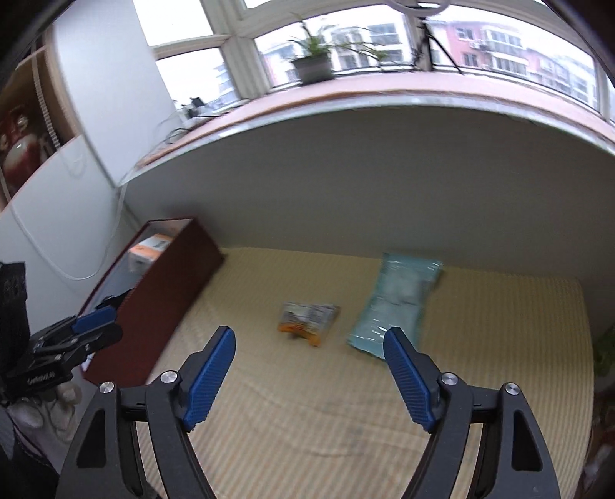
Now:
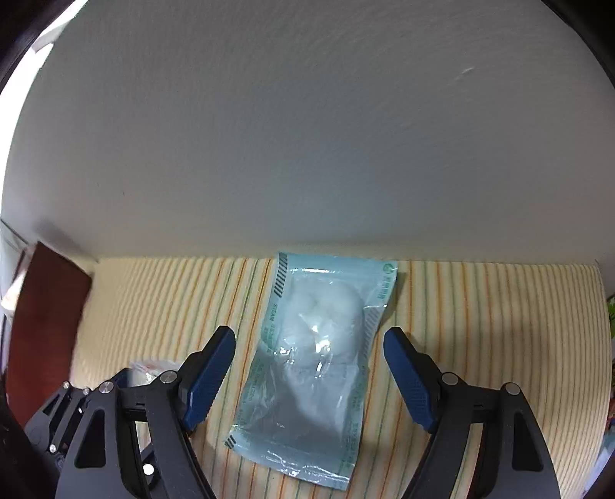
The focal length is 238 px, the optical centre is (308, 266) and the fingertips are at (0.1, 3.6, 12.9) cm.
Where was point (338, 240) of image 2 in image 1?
[415, 248]
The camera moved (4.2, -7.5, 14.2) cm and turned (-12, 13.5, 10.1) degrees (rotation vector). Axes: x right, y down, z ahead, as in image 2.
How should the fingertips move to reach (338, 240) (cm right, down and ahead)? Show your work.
Match in image 1: (415, 248)
Lens distortion: too large to triangulate
Estimated depth ≈ 13.2 cm
Right of the camera = (x − centre x) × depth ÷ focal length = (338 − 308) × 13.2 ÷ 238 = 1.7 cm
Down from the camera = (y − centre y) × depth ÷ focal length = (240 − 266) × 13.2 ÷ 238 = -1.4 cm
From the fingertips = (right, down, depth) − fingertips = (1.7, -1.4, 13.2) − (0.1, 3.6, 12.9) = (1.6, -5.0, 0.3) cm
Between the fingers? no
